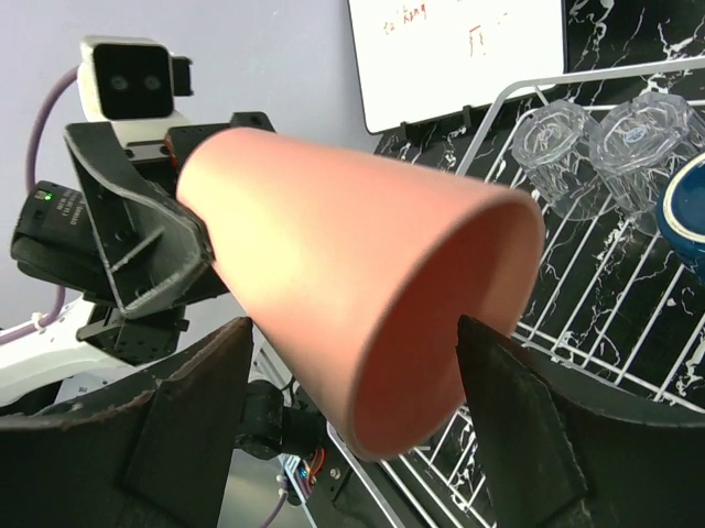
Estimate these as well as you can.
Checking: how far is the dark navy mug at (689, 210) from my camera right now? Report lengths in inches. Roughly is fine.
10 inches
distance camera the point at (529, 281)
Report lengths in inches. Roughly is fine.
5 inches
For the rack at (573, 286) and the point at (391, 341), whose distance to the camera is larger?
the rack at (573, 286)
